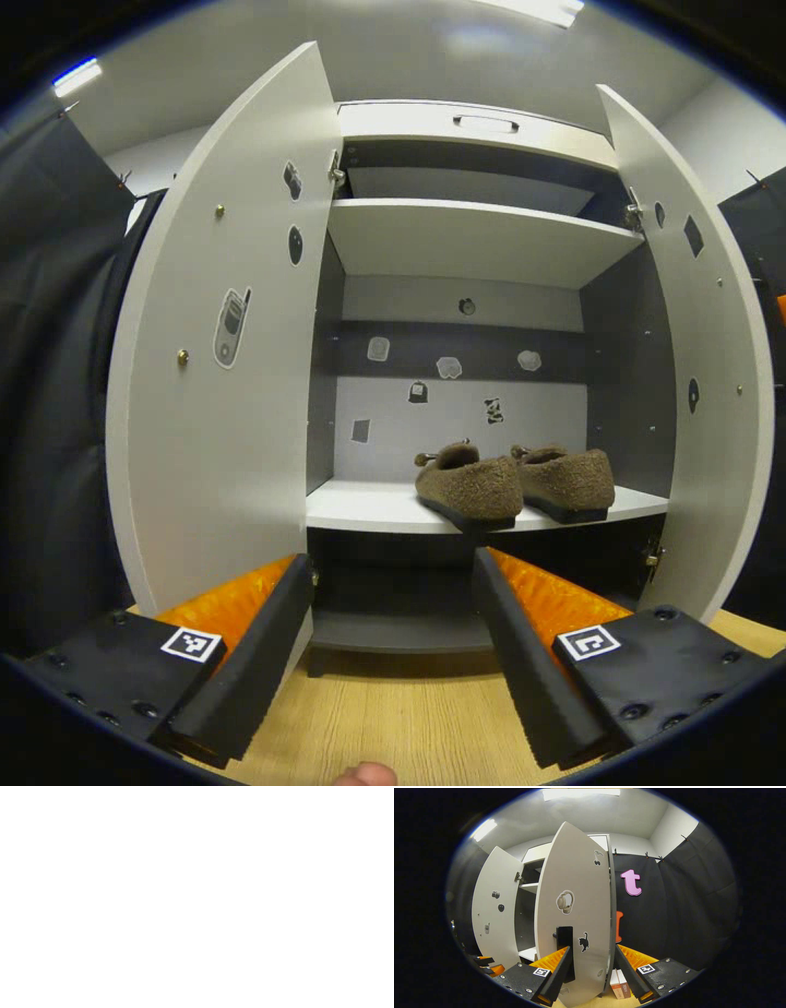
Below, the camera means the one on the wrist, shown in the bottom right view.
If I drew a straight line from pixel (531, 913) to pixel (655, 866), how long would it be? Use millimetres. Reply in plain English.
The distance separating pixel (531, 913) and pixel (655, 866) is roughly 1204 millimetres.
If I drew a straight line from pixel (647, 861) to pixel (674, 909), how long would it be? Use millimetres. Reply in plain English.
The distance separating pixel (647, 861) and pixel (674, 909) is roughly 613 millimetres.
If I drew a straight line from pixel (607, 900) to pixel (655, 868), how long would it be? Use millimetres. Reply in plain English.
The distance separating pixel (607, 900) and pixel (655, 868) is roughly 845 millimetres.
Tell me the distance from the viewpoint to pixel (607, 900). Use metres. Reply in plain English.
The estimated depth of pixel (607, 900) from the camera is 0.329 metres.
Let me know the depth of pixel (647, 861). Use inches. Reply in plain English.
The distance between the lens and pixel (647, 861) is 32.8 inches.
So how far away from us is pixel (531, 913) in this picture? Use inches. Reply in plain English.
Along the camera's viewing axis, pixel (531, 913) is 22.2 inches out.
